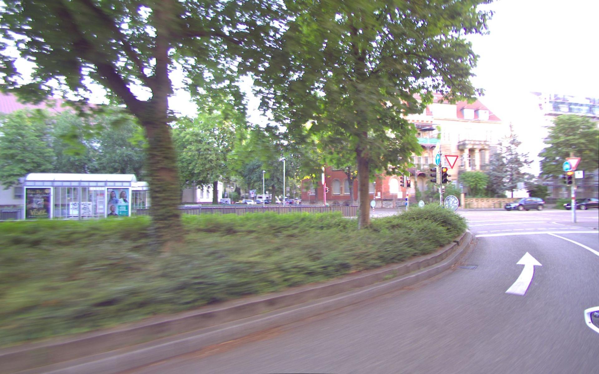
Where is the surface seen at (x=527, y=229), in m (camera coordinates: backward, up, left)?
(-13.69, -1.71, -10.04)

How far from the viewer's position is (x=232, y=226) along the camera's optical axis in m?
7.97

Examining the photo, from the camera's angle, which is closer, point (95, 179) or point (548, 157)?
point (95, 179)

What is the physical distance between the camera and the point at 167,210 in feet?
19.1

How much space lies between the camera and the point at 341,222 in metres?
10.7

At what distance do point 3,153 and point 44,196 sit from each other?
2436 centimetres

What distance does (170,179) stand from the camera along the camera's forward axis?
592 centimetres

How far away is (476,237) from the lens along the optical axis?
11725 mm

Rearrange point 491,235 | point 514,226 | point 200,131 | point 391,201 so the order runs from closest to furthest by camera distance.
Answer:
point 491,235 < point 514,226 < point 200,131 < point 391,201

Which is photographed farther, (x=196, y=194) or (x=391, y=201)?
(x=196, y=194)

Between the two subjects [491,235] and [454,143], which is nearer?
[491,235]

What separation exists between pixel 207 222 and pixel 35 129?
4699 centimetres

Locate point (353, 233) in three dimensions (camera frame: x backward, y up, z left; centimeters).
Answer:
(-868, -122, -145)

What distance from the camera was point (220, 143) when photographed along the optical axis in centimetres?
4007

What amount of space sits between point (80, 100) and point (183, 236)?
4.18 meters

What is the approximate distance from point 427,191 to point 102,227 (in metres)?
45.2

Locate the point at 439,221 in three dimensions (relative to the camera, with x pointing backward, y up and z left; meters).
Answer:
(-10.04, -1.02, -4.50)

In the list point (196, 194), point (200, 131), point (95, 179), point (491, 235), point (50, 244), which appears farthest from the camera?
point (196, 194)

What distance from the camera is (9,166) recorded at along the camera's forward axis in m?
32.1

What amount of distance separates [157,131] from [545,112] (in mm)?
68442

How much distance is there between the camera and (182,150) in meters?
36.8

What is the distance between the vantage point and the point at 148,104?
18.7ft

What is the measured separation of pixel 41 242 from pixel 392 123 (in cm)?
983
